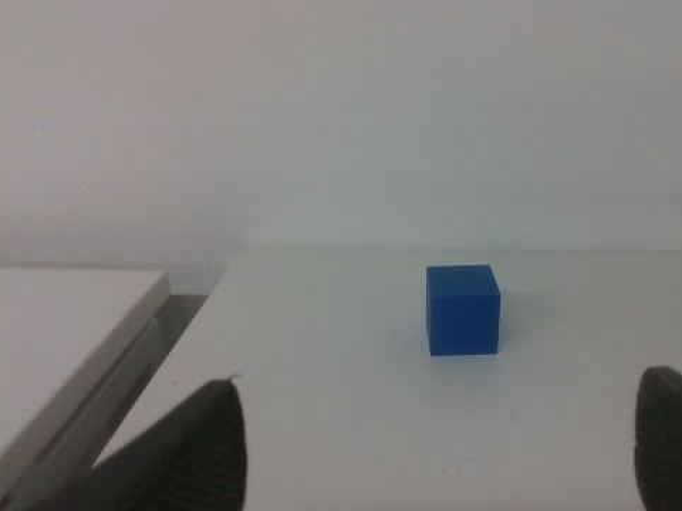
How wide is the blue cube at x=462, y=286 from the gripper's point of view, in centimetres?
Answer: Maybe 5.1 cm.
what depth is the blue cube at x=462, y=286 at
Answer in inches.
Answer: 17.9 in or so.
